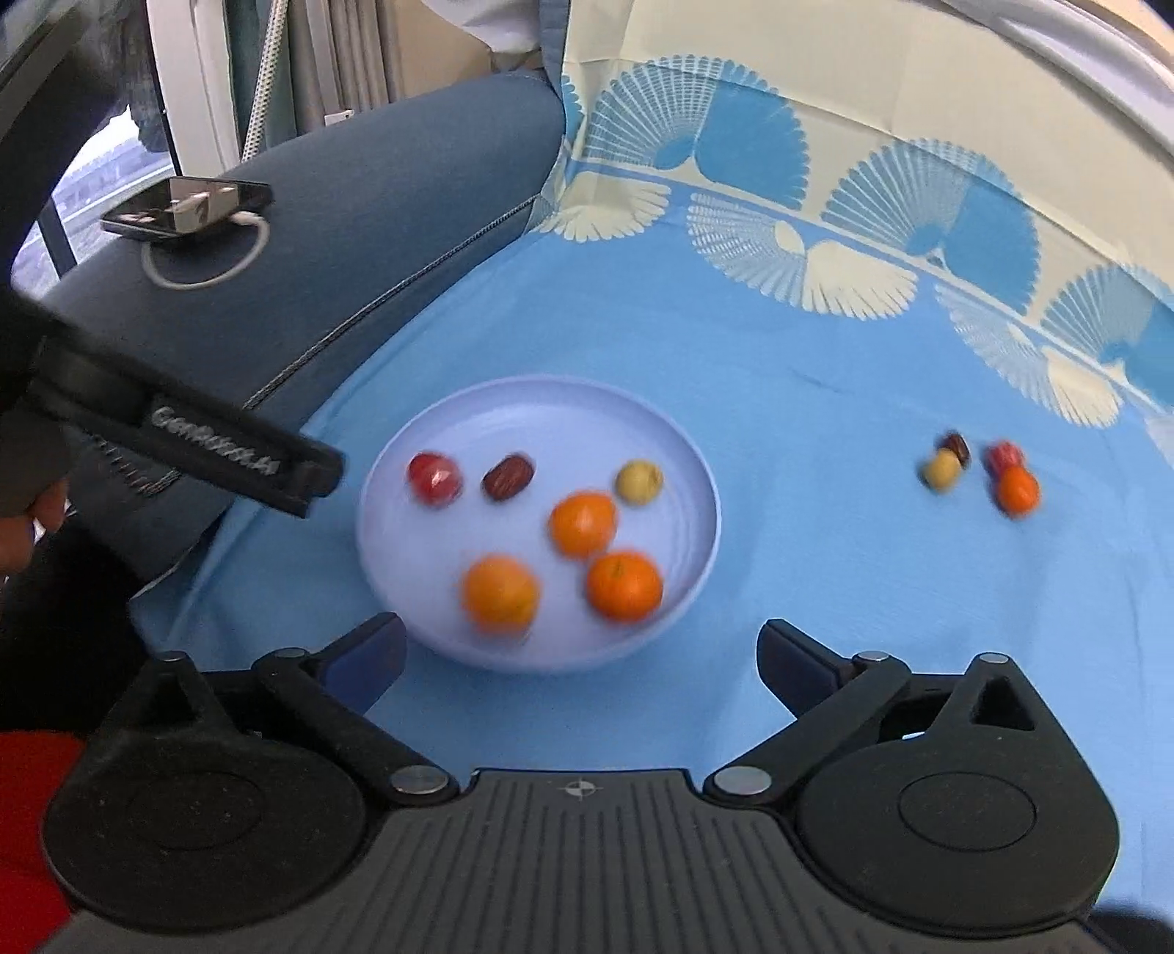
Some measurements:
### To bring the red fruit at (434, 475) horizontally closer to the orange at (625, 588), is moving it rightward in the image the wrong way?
no

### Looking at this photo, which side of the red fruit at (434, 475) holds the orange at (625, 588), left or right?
right

